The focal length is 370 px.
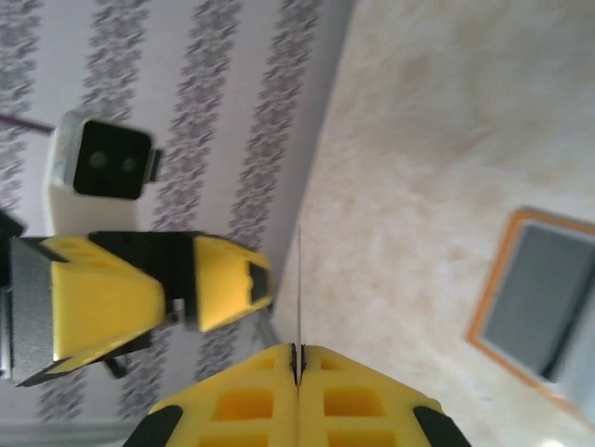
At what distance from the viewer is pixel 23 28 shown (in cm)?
50.9

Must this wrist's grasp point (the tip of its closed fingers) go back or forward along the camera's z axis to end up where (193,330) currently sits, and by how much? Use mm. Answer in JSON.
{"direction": "forward", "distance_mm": 131}

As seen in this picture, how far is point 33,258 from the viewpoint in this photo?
0.134m

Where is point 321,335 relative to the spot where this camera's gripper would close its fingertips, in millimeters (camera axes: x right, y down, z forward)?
(32, 113, 408)

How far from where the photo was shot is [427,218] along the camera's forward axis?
34.9 centimetres

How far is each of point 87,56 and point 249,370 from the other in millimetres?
626

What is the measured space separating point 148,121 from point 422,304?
50.4cm

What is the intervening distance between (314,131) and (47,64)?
1.411 ft

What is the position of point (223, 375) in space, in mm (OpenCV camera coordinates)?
(-15, 30, 75)

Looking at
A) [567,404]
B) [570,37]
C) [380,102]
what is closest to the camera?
[567,404]

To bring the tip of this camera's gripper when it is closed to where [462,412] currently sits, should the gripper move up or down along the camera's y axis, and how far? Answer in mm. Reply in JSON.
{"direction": "down", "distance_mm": 105}

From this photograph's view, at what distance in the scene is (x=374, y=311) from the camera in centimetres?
40.0

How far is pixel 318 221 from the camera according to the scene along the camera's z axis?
22.49 inches

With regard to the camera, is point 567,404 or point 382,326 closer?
point 567,404

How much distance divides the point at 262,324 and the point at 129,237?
549 millimetres

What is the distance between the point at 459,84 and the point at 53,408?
82.3cm

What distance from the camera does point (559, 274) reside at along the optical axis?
22.0 cm

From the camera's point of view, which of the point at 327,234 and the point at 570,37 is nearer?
the point at 570,37

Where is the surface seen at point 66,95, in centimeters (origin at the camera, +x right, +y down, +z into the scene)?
(-34.8, -19.9, 54.5)

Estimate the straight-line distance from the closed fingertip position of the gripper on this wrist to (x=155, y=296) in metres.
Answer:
0.069

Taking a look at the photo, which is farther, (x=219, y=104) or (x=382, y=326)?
(x=219, y=104)

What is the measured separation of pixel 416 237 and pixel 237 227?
40.3 centimetres

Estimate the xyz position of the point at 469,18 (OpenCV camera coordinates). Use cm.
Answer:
(16.2, -19.6, 34.0)

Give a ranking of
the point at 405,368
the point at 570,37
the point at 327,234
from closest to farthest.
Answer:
the point at 570,37
the point at 405,368
the point at 327,234

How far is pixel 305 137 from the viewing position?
683mm

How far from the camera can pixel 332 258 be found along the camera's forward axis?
50.9 cm

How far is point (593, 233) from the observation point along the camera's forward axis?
21.5cm
